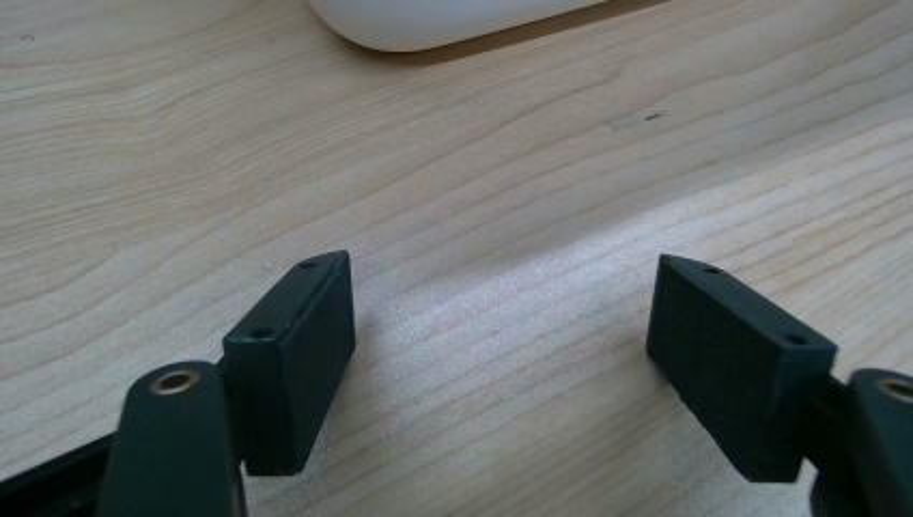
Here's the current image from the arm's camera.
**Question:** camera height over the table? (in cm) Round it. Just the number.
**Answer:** 10

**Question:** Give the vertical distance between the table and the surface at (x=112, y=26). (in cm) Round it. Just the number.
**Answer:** 0

